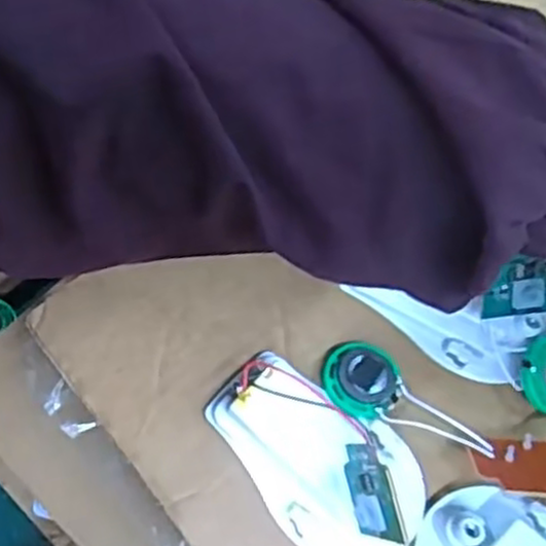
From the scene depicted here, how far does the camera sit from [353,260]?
21.7 centimetres

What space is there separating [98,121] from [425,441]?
7.02 inches

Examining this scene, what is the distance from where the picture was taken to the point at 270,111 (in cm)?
18.8

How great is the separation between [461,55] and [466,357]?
0.144m

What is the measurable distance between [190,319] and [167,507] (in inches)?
2.91

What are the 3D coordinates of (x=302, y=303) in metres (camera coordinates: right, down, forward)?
(0.010, 0.012, 0.307)

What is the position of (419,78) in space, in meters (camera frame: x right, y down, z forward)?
(0.033, -0.046, 0.187)

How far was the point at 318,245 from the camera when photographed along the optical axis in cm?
21.4

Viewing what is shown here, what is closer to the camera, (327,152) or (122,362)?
(327,152)

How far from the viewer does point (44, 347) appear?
0.961 ft

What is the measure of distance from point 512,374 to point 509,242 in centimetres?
12.0

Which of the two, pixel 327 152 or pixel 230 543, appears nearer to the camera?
pixel 327 152

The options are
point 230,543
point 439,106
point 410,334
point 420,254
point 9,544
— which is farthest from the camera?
point 9,544

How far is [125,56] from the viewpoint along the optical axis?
6.79 inches

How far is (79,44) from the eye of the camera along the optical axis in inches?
6.67

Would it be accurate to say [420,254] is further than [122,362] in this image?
No

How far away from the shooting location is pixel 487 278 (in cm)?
20.6

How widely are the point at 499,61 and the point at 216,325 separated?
0.504 feet

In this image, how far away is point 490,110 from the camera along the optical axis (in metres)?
0.187

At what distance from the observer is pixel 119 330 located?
296mm

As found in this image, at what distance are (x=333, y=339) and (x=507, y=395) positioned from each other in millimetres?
66

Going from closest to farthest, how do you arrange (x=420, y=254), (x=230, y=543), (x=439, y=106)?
(x=439, y=106)
(x=420, y=254)
(x=230, y=543)

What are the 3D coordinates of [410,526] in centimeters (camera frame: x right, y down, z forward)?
(4.6, 8.9, 27.8)
